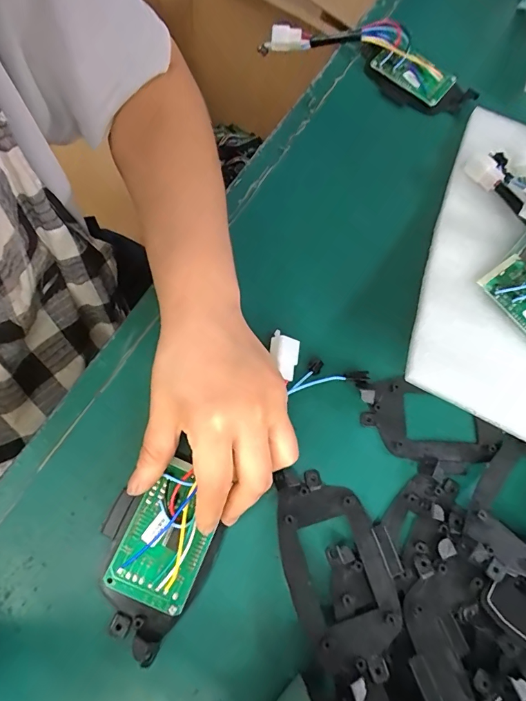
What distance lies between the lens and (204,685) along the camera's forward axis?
9.23 inches

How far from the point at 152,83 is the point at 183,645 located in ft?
1.217

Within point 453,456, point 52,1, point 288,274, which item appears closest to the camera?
point 52,1

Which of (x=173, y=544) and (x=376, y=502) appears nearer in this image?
(x=173, y=544)

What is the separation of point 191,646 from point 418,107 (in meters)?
0.484

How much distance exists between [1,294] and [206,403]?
0.526 feet

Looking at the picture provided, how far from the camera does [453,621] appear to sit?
246 millimetres

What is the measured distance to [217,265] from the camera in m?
0.266

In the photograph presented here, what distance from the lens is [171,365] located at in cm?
23.4

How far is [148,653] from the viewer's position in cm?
23.0

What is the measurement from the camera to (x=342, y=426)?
11.56 inches

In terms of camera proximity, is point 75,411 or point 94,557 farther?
point 75,411

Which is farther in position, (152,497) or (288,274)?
(288,274)

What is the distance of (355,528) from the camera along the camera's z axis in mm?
264

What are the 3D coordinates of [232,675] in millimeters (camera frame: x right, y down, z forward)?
(-17, 189, 236)

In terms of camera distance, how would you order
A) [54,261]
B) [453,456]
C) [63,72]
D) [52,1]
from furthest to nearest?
1. [54,261]
2. [453,456]
3. [63,72]
4. [52,1]

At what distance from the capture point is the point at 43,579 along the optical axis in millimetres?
242

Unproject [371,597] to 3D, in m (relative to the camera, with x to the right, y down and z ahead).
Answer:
(0.066, 0.152, 0.250)

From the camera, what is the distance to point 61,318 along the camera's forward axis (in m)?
0.360

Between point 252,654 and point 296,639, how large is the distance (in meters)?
0.027

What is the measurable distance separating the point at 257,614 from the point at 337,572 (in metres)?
0.055

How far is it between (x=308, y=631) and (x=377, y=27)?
525mm

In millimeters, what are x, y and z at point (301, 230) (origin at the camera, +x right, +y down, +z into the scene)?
(54, -168, 569)
